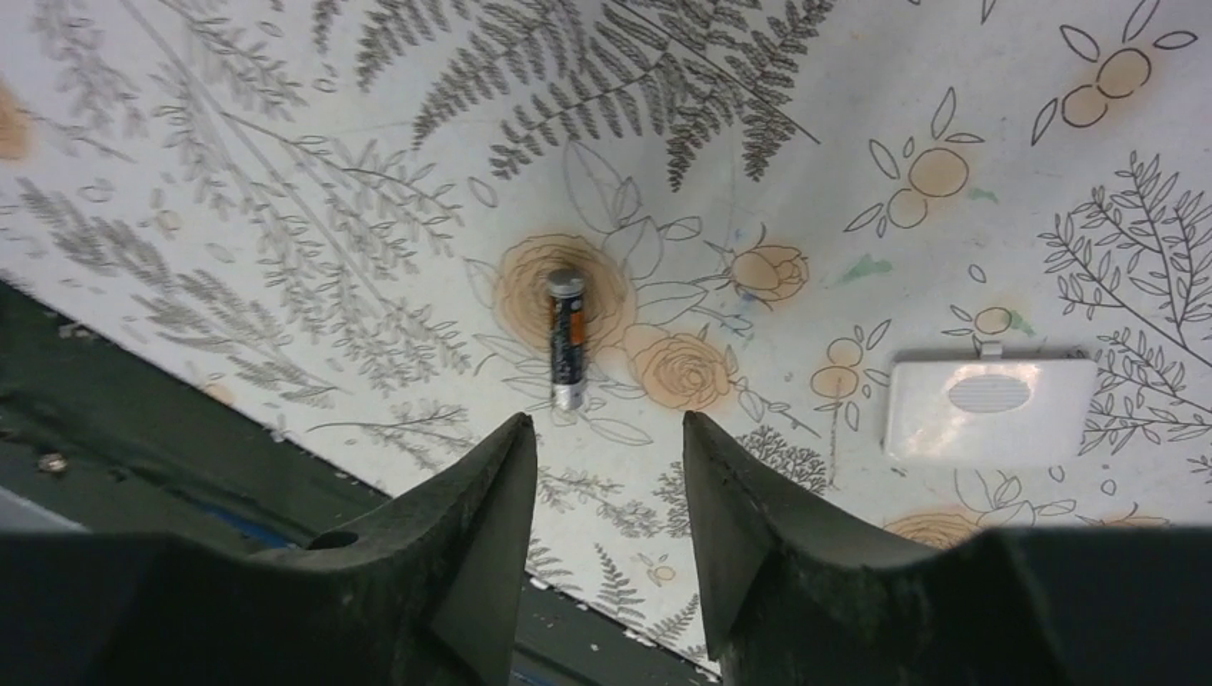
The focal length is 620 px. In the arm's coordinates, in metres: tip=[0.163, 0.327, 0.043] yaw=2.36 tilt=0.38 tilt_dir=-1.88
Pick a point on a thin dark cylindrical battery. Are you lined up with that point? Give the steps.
Thin dark cylindrical battery: pixel (568, 342)
Going straight down, the gripper lands at: (632, 350)
Offset right in the picture ≈ -0.017 m
Offset up in the picture ≈ 0.006 m
Picture right, in the arm's axes = (cos(yaw), sin(yaw)) = (cos(2.36), sin(2.36)) = (-0.710, 0.704)
Picture up, in the arm's axes = (-sin(yaw), cos(yaw)) = (-0.704, -0.710)
Move = offset right × picture right + offset up × picture up = -0.017 × (-0.710, 0.704) + 0.006 × (-0.704, -0.710) = (0.008, -0.016) m
New position = tip + move = (0.163, 0.327) + (0.008, -0.016) = (0.171, 0.311) m
Distance to move = √(0.008² + (-0.016)²) = 0.018 m
Lined up (within 0.02 m)? 0.018 < 0.02, so yes
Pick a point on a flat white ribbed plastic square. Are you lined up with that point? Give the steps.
Flat white ribbed plastic square: pixel (988, 402)
Going straight down, the gripper lands at: (632, 350)
Offset right in the picture ≈ 0.096 m
Offset up in the picture ≈ -0.003 m
Picture right, in the arm's axes = (cos(yaw), sin(yaw)) = (cos(2.36), sin(2.36)) = (-0.710, 0.704)
Picture up, in the arm's axes = (-sin(yaw), cos(yaw)) = (-0.704, -0.710)
Move = offset right × picture right + offset up × picture up = 0.096 × (-0.710, 0.704) + (-0.003) × (-0.704, -0.710) = (-0.066, 0.070) m
New position = tip + move = (0.163, 0.327) + (-0.066, 0.070) = (0.097, 0.397) m
Distance to move = √((-0.066)² + 0.070²) = 0.096 m
Lined up (within 0.02 m)? 0.096 ≥ 0.02, so no
